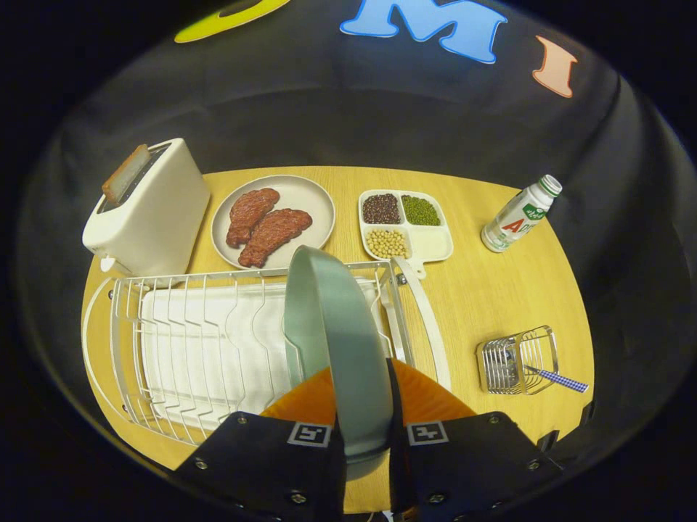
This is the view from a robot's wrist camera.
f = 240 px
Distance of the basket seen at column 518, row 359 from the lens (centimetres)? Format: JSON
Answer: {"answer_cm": 20.0}
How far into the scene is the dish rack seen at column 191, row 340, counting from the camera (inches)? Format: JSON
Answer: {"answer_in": 9.9}
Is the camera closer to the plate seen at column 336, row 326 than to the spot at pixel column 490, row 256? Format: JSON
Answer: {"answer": true}
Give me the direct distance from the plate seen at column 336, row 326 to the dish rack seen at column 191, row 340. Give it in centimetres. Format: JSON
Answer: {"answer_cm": 27.7}
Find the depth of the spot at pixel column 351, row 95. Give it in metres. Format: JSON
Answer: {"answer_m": 0.373}
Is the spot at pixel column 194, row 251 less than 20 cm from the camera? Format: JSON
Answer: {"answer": false}
